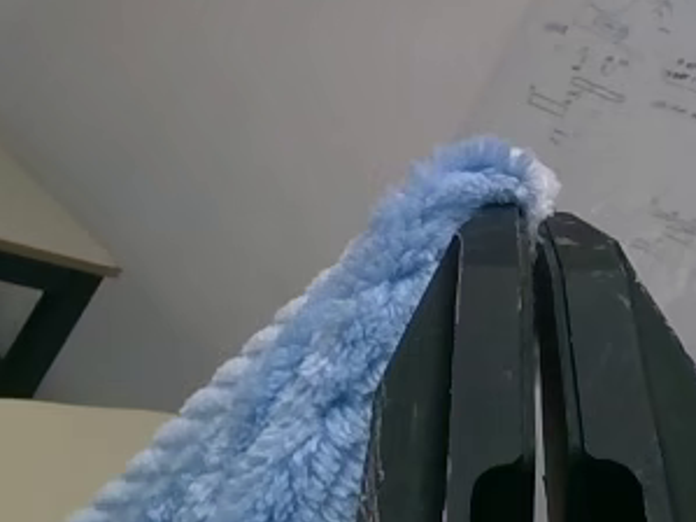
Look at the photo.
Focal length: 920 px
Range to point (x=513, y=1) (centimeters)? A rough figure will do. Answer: 136cm
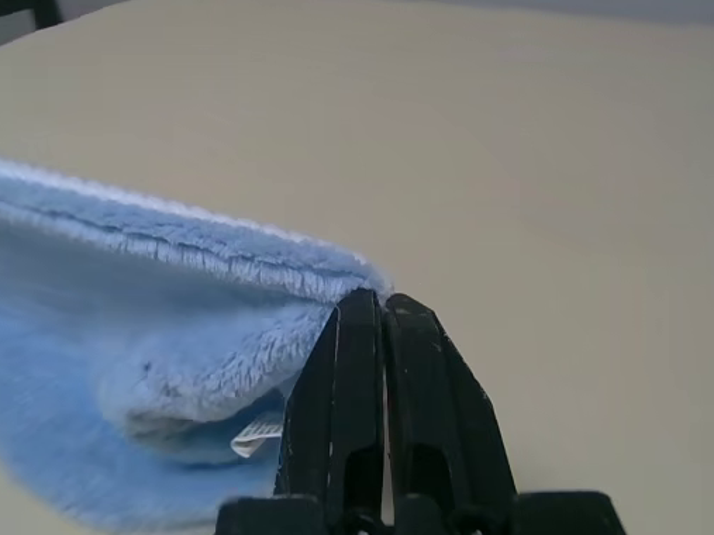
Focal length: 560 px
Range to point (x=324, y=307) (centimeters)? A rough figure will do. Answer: 14cm
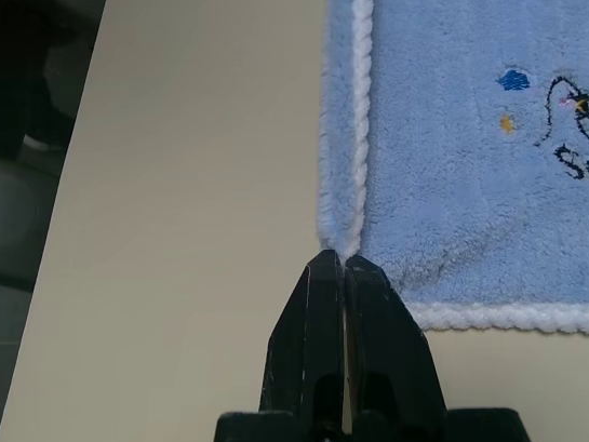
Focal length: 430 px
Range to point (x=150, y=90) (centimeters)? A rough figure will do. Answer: 17cm
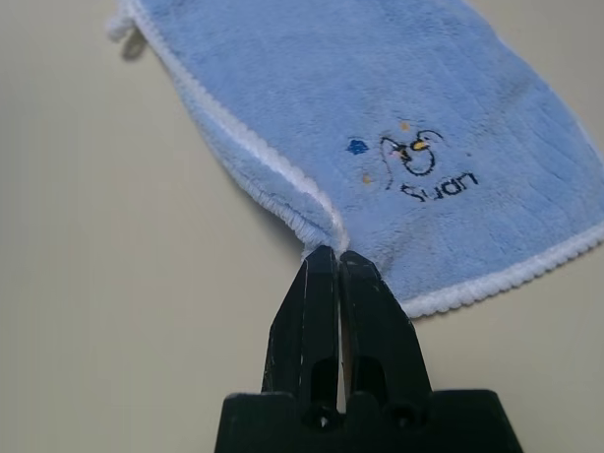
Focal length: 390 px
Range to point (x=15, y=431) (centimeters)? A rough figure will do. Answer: 13cm
